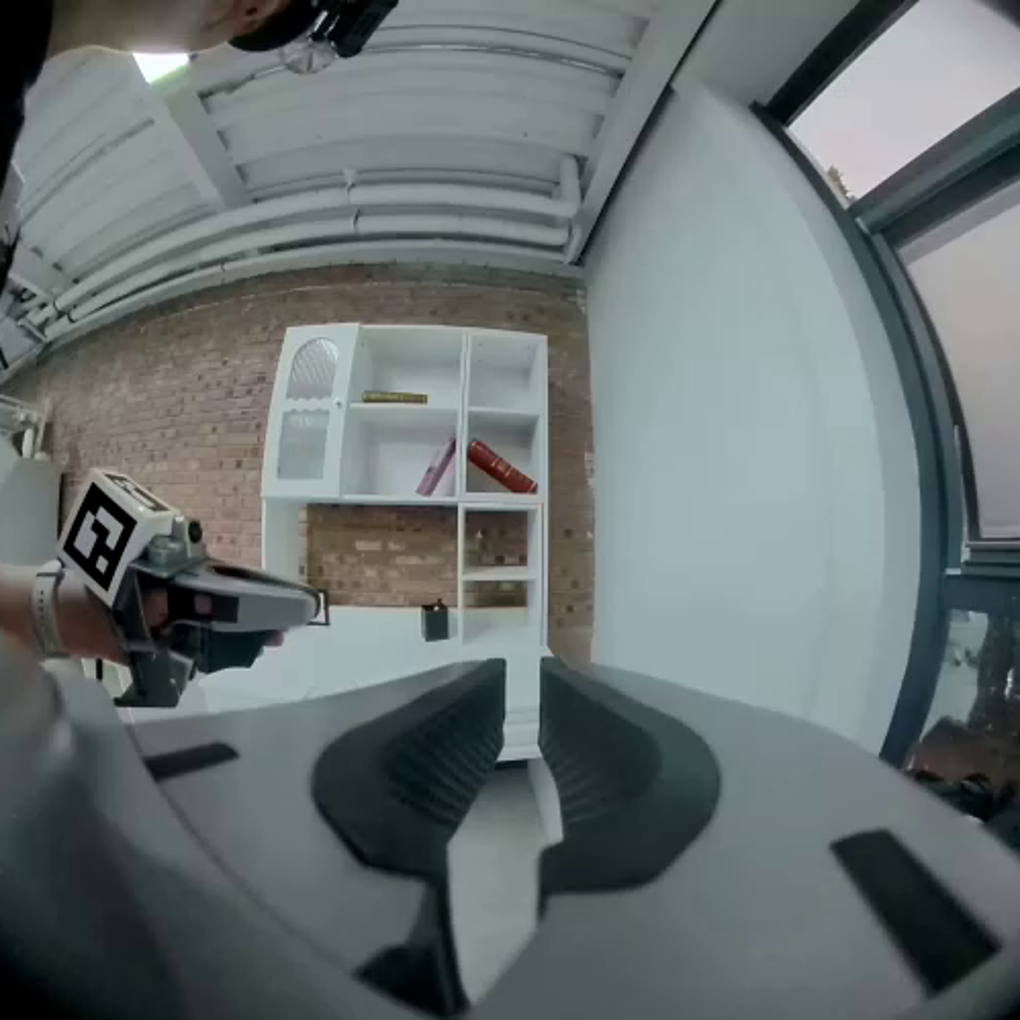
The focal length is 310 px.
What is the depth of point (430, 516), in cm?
128.8
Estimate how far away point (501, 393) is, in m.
1.29
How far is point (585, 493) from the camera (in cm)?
141.7
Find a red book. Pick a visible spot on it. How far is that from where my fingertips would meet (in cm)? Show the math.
Where the fingertips would meet: at (506, 660), depth ≈ 10.7 cm
Red book: at (479, 452), depth ≈ 104.8 cm
Ahead = object depth − fingertip depth = 104.8 − 10.7 = 94.1 cm
Right of the fingertips ≈ -15.2 cm
Down from the fingertips ≈ -26.8 cm
Straight-line distance = √(ahead² + right² + down²) = √(94.1² + (-15.2)² + (-26.8)²) = 99.0 cm
